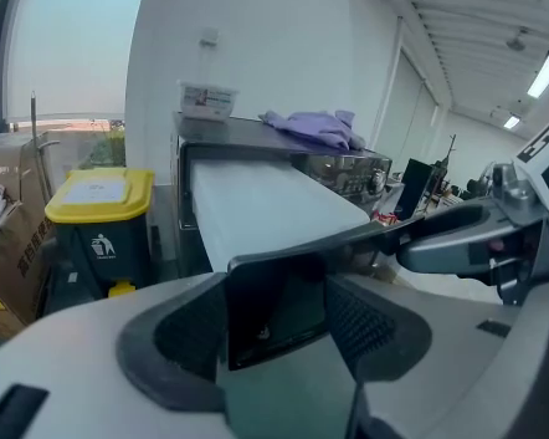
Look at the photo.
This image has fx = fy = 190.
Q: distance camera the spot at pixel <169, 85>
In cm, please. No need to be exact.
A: about 67 cm
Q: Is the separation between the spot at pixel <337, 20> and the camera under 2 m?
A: yes
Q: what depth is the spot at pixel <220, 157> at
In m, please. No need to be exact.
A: about 0.25 m
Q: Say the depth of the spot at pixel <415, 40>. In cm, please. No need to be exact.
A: about 142 cm
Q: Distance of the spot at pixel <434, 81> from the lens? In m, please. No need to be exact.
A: about 2.33 m
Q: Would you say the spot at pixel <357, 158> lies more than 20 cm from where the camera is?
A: yes
